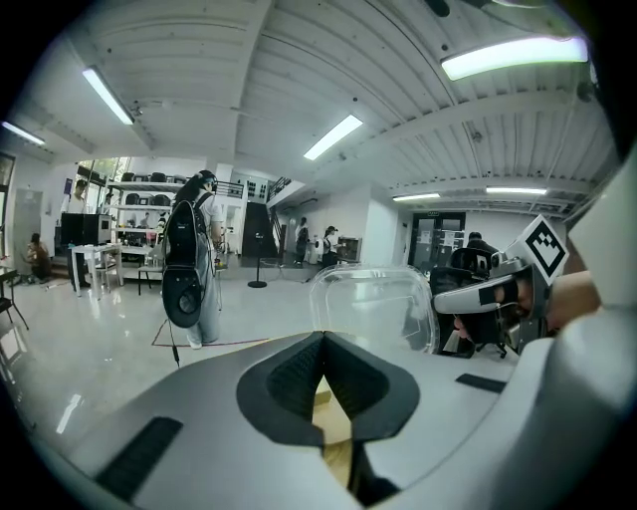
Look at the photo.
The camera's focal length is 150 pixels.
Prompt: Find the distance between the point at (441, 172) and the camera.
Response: 95 inches.

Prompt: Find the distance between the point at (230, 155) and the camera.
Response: 105 inches.

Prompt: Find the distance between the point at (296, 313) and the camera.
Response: 84 inches.

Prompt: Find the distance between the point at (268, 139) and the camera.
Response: 92 inches.

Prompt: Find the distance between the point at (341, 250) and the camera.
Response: 169 inches.

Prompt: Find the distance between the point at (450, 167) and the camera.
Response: 84 inches.

